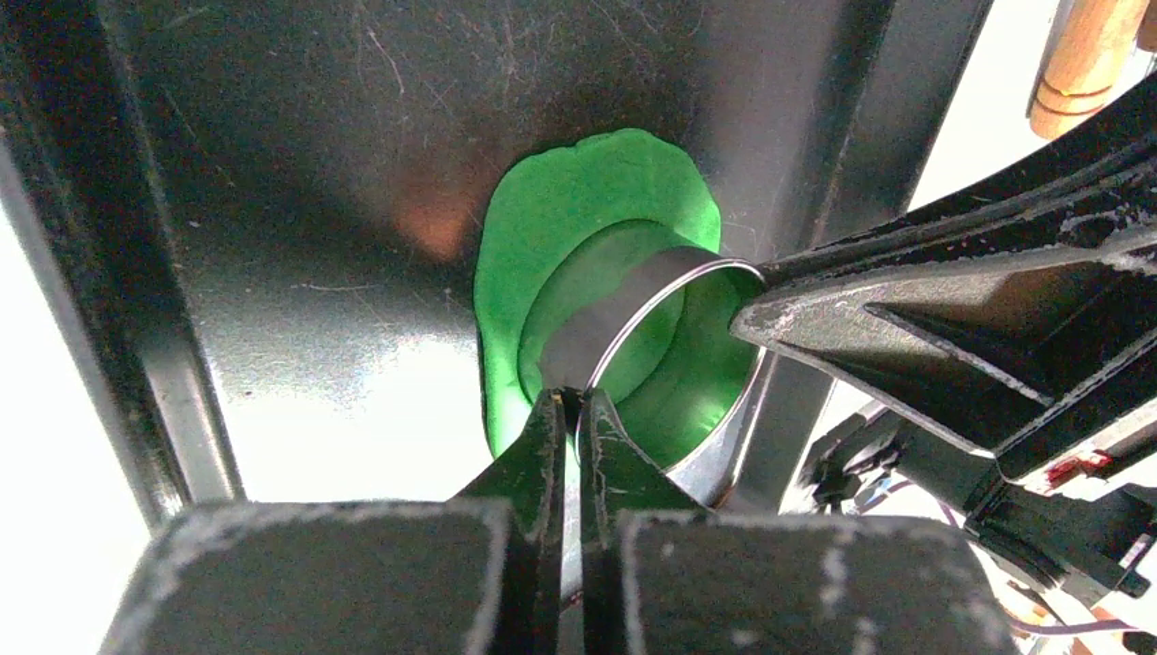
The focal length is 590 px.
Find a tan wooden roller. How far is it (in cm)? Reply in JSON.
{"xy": [1094, 47], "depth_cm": 26.7}
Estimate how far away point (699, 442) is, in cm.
17.8
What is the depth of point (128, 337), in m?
0.099
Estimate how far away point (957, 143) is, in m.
0.260
